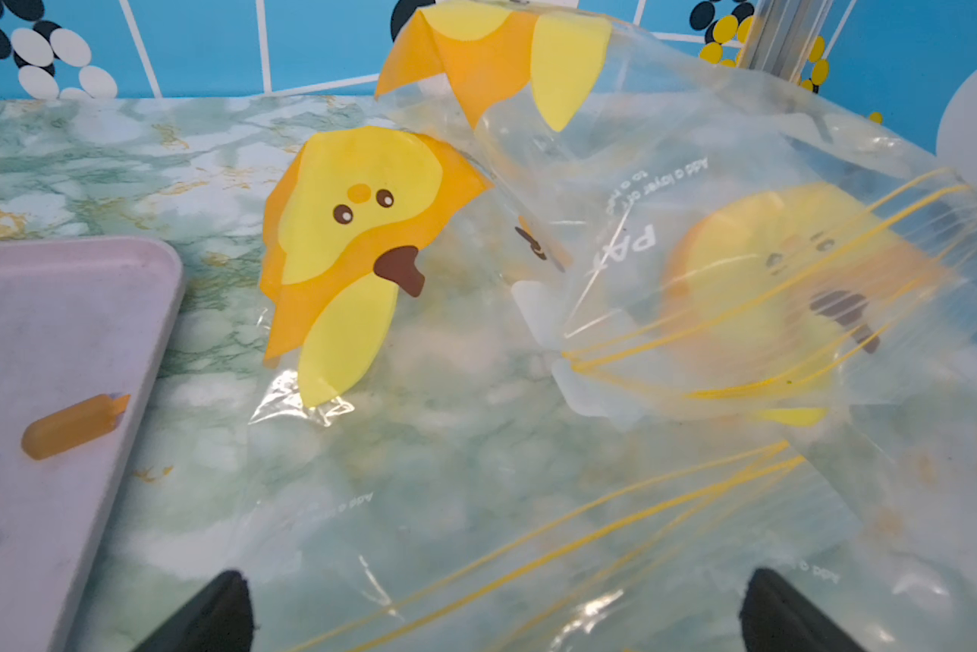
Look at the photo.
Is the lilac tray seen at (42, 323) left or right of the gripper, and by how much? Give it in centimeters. 18.8 to the left
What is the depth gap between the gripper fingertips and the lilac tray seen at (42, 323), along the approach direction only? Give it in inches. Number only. 4.9
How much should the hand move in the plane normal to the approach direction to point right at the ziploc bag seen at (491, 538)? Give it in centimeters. 0.2 to the right, 5.4 down
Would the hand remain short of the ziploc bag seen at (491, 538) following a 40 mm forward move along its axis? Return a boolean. true
